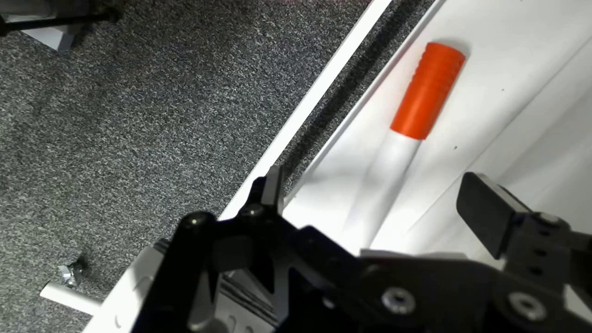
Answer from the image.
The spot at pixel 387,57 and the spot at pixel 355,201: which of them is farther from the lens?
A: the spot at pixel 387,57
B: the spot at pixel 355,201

A

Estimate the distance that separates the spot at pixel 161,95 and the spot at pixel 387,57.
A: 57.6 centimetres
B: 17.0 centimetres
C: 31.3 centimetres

A

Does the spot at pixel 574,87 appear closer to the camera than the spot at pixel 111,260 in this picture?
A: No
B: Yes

B

